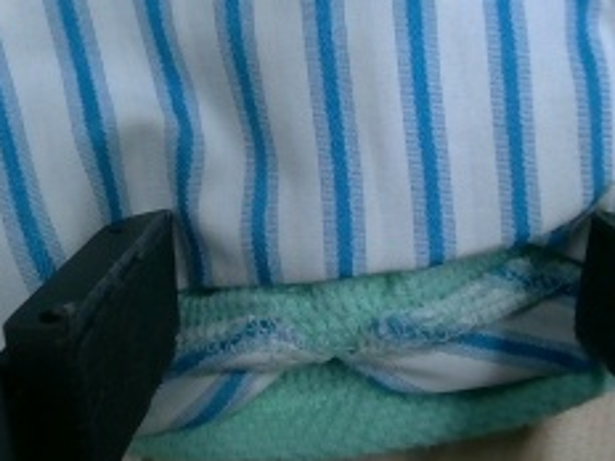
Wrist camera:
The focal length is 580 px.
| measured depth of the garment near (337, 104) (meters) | 0.088 |
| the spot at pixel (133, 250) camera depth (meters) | 0.079 |
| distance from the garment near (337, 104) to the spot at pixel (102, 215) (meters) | 0.041 |
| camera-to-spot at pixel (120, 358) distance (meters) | 0.072 |
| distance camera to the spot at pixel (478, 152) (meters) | 0.089 |
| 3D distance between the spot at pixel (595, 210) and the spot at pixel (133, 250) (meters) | 0.071 |
